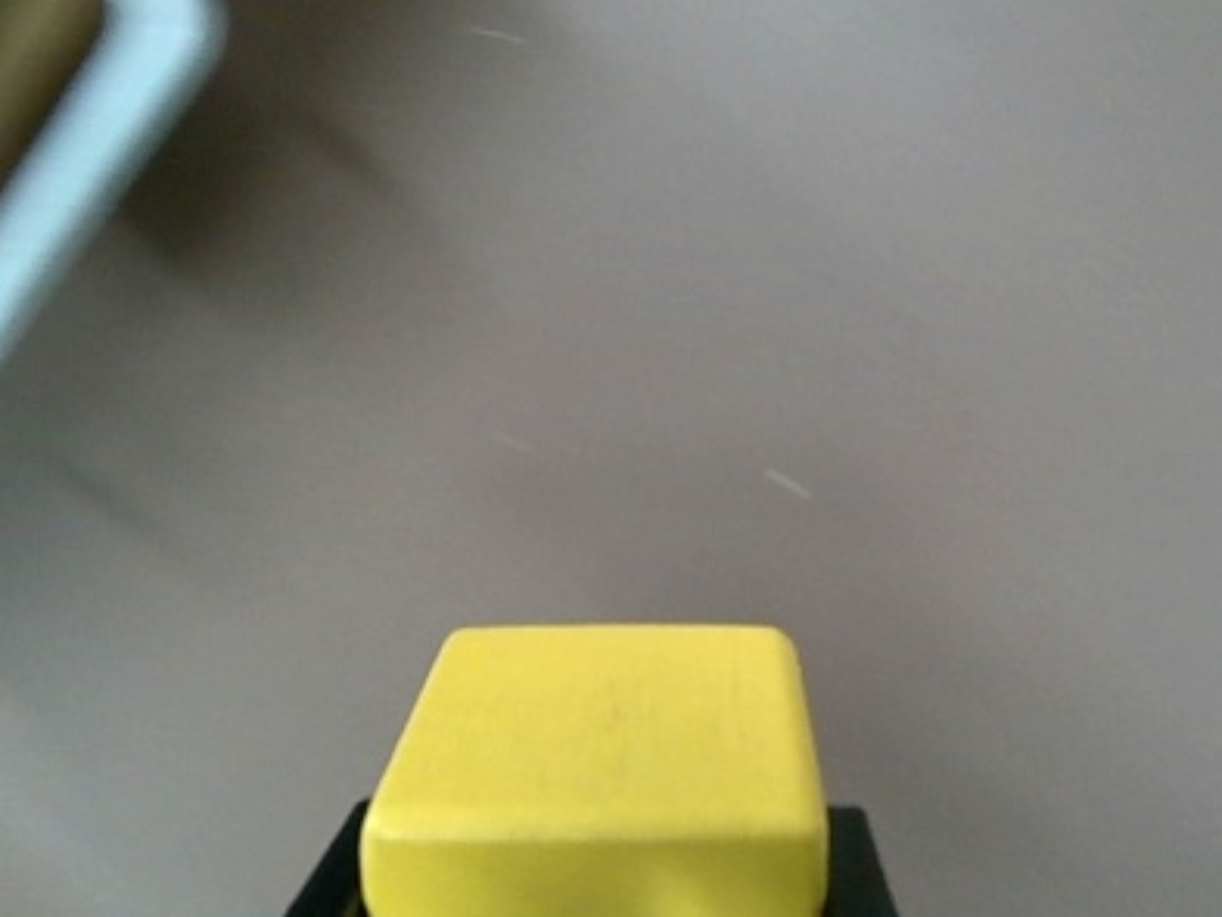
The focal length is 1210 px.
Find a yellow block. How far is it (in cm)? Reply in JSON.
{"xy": [598, 825], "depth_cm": 12.7}
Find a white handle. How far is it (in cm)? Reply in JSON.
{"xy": [153, 54], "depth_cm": 29.1}
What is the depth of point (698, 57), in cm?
41.7
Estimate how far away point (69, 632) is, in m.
0.48
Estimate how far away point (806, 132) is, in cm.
41.7
